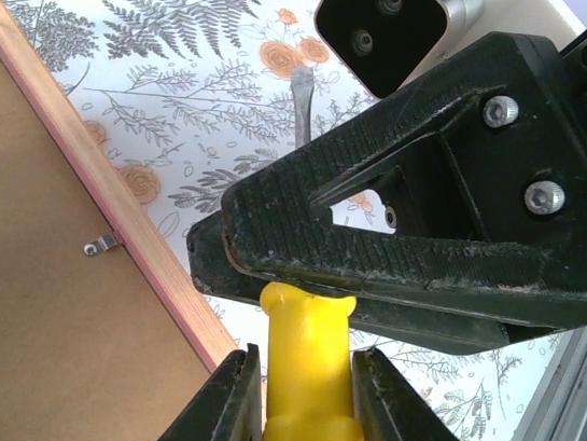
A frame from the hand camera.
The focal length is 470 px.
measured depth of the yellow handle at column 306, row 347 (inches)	3.3
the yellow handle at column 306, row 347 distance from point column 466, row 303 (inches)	1.2
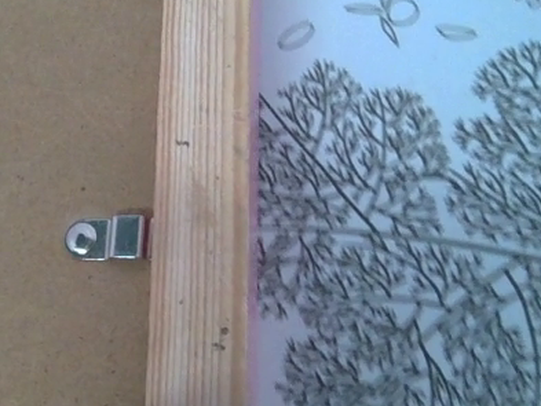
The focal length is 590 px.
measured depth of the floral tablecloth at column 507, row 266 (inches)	4.3
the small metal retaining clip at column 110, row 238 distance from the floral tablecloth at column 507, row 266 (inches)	2.7
